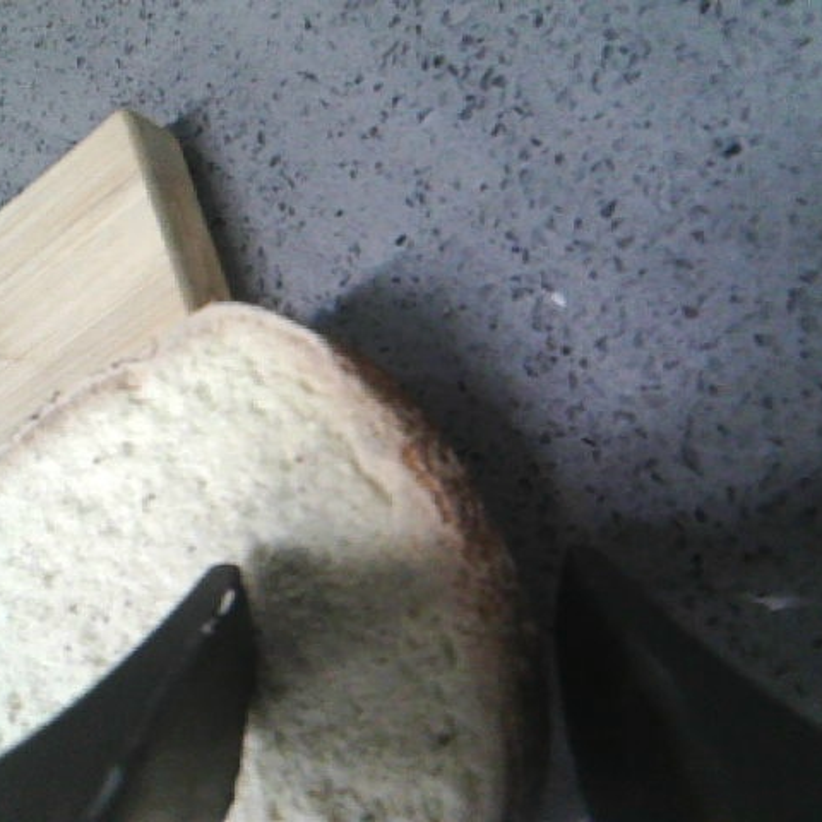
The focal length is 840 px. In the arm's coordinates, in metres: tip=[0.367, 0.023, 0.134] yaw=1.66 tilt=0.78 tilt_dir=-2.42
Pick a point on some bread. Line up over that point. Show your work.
Bread: pixel (240, 444)
Where the gripper would land: (418, 623)
Gap right in the picture ≈ -0.026 m
Gap up in the picture ≈ 0.027 m
Picture right, in the arm's axes = (cos(yaw), sin(yaw)) = (cos(1.66), sin(1.66)) = (-0.089, 0.996)
Picture up, in the arm's axes = (-sin(yaw), cos(yaw)) = (-0.996, -0.089)
Move = gap right * picture right + gap up * picture up = -0.026 * (-0.089, 0.996) + 0.027 * (-0.996, -0.089) = (-0.025, -0.028) m
Goal = tip + move = (0.367, 0.023) + (-0.025, -0.028) = (0.342, -0.005) m
Length of the move = sqrt((-0.025)^2 + (-0.028)^2) = 0.038 m
Lined up to begin with (within 0.02 m)? 0.038 >= 0.02, so no
